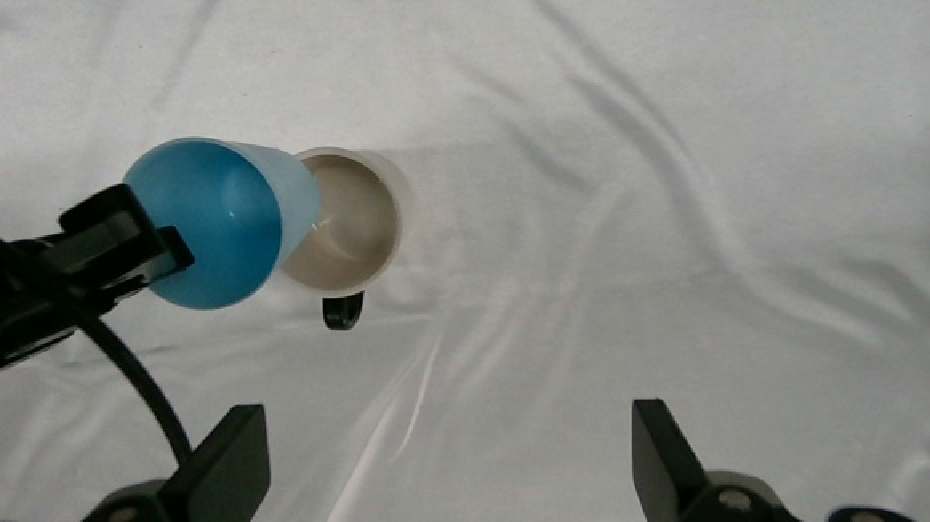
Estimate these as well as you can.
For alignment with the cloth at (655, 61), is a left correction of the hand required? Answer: No
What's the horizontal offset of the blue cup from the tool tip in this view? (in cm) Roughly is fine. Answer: Left by 12 centimetres
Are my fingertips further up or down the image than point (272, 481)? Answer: Up
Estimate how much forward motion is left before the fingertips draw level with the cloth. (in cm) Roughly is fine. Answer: Approx. 31 centimetres
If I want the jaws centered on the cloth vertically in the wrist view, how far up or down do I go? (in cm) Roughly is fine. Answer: Up by 12 centimetres
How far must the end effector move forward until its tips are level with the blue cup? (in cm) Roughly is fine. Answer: Approx. 16 centimetres
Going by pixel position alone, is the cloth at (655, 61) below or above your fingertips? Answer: Above
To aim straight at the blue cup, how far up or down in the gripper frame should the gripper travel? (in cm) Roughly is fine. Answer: Up by 3 centimetres
